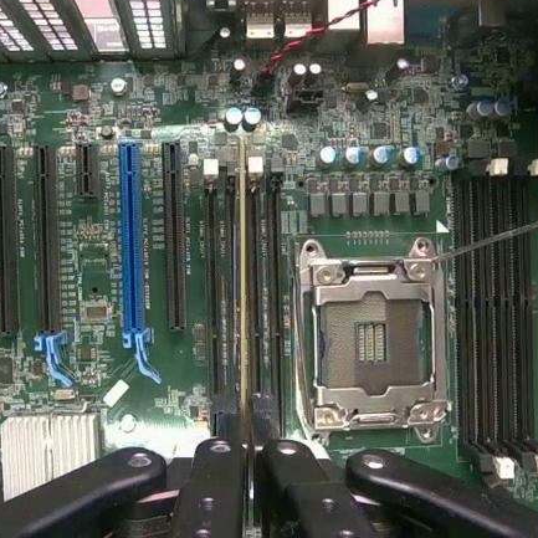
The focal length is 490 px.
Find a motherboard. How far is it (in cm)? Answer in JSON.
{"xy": [209, 230], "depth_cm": 24.2}
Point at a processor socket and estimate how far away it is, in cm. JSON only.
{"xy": [375, 313], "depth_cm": 24.3}
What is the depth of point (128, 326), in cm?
23.4
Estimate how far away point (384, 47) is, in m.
0.222
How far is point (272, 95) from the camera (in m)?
0.245
